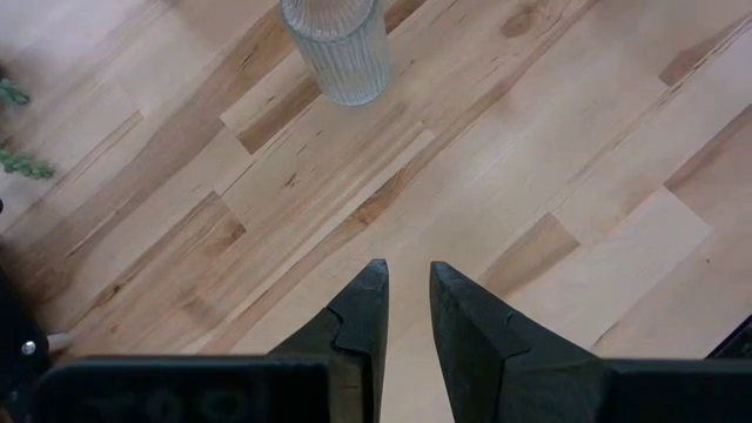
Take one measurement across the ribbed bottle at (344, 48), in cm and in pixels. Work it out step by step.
Real span: about 5.2 cm
Opposite edges: (302, 55), (385, 42)
Span in the image = sqrt((385 - 302)^2 + (55 - 42)^2) = 84 px
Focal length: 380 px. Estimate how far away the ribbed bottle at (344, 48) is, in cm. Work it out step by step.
Distance from the camera = focal length * real span / span in the image = 380 * 5.2 / 84 = 23.5 cm
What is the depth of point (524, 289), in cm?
25.9
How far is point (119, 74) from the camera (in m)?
0.315
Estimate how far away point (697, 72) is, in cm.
26.9
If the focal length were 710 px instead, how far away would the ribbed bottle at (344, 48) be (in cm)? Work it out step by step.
Distance from the camera = focal length * real span / span in the image = 710 * 5.2 / 84 = 44.0 cm
